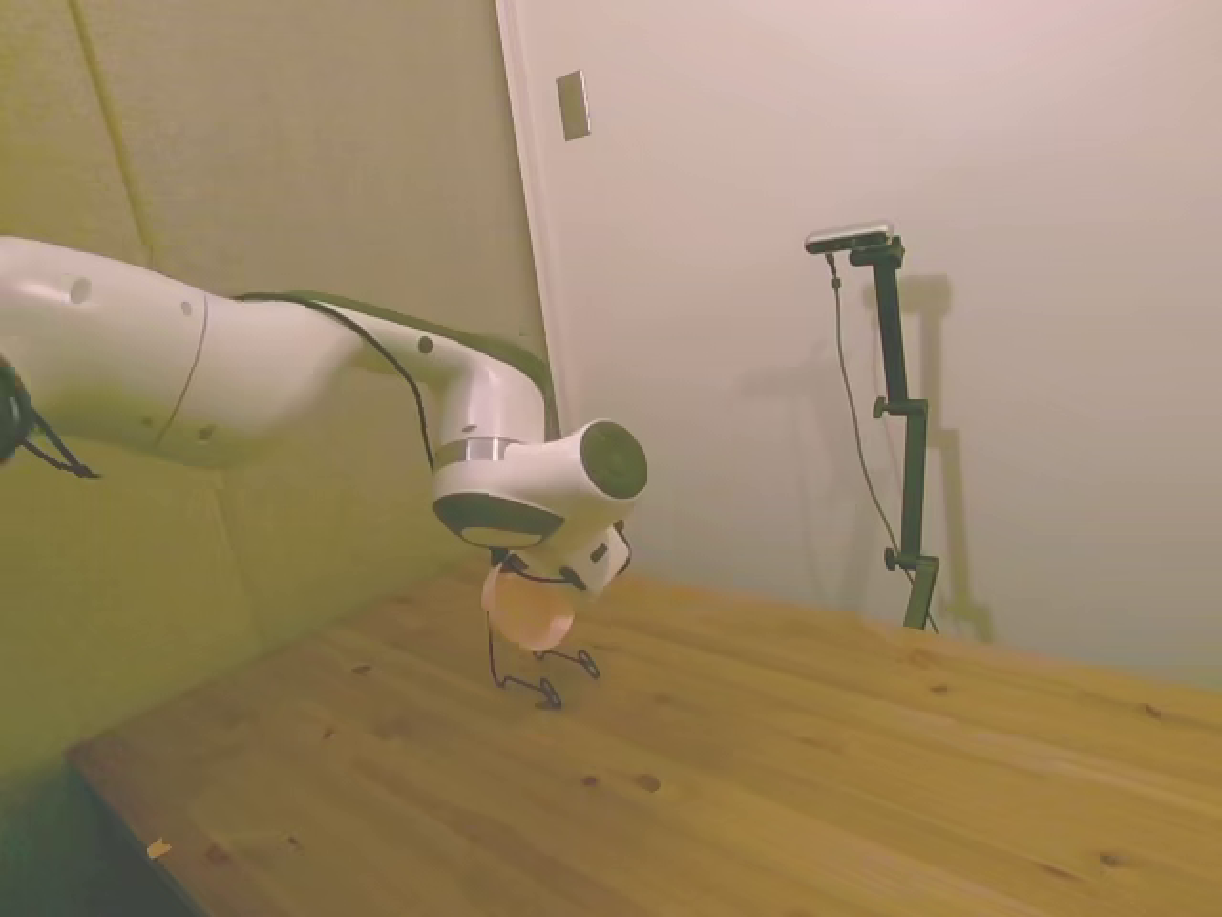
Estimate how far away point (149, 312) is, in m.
0.42
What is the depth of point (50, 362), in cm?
38.9
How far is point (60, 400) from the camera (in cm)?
39.9
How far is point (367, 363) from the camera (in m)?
0.59
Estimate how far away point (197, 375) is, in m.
0.43
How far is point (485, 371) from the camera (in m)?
0.63
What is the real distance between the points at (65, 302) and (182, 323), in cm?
5.5
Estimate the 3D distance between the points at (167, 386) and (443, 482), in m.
0.23
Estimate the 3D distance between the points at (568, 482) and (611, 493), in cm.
3.7
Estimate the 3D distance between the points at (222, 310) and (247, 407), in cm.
6.2
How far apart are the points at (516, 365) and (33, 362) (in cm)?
34.1
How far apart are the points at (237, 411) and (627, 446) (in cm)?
29.8
